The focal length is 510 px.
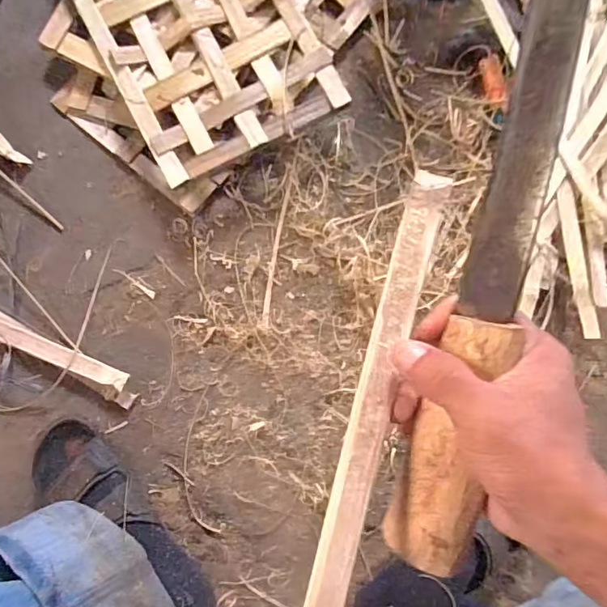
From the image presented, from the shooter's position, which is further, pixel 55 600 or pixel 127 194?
pixel 127 194

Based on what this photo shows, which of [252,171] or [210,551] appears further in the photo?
[252,171]

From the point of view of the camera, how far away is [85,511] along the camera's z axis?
0.42m

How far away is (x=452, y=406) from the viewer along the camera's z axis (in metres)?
0.24

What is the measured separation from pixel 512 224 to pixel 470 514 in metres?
0.14

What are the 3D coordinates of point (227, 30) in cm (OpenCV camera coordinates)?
(-9.6, -30.9, 64.2)

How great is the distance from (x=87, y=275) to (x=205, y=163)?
18.9 cm

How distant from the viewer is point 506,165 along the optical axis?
10.57 inches

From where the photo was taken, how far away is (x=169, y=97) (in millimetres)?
605

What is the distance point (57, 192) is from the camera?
23.70 inches

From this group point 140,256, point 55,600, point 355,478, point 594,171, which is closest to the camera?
point 355,478

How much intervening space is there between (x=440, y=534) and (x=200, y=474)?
14.74 inches

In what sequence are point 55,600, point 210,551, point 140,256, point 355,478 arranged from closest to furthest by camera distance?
point 355,478
point 55,600
point 210,551
point 140,256

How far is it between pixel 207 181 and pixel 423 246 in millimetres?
402

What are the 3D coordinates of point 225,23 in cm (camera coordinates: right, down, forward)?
(-9.9, -31.6, 64.2)

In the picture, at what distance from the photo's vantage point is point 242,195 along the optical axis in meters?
0.63

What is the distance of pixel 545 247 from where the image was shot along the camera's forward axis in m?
0.65

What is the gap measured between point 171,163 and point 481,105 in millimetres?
382

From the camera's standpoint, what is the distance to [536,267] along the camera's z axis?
0.65 m

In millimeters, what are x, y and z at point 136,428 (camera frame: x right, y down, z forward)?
(-198, 147, 557)

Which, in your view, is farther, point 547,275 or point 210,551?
point 547,275

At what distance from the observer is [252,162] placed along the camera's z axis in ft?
2.10

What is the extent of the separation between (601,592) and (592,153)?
577mm
